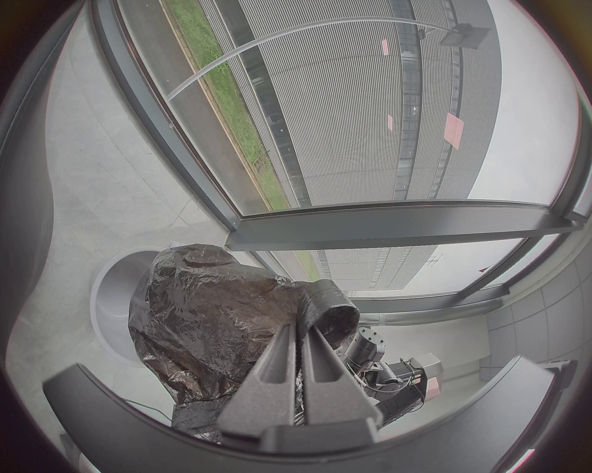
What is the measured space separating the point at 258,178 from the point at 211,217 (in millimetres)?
273

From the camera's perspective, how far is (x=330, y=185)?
21.92 inches

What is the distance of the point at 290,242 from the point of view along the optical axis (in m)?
0.615

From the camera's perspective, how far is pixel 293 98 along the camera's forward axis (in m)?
0.333

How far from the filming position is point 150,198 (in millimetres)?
385

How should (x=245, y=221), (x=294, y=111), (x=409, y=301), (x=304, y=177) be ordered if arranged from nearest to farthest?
1. (x=294, y=111)
2. (x=304, y=177)
3. (x=245, y=221)
4. (x=409, y=301)

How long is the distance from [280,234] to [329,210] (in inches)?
8.92

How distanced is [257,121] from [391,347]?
9.320ft

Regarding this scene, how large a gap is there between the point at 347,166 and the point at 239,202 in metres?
0.477

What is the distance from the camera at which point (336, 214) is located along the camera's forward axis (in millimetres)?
625

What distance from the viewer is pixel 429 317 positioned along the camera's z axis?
1662mm

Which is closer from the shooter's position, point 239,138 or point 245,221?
point 239,138

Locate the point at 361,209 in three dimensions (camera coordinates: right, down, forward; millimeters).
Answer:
(264, -110, 606)

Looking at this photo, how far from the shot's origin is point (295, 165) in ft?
1.666

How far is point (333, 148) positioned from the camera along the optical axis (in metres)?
0.439

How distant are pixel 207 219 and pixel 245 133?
1.255ft

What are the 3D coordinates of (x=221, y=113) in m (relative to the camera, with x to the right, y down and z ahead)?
(-0.221, -0.368, 0.374)

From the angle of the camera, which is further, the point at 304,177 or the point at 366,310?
the point at 366,310

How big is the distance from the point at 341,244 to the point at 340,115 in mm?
420

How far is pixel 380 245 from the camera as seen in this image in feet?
1.774

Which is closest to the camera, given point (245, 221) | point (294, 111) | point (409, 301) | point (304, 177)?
point (294, 111)

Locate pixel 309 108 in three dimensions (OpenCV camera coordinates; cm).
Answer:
(3.7, -34.1, 35.0)
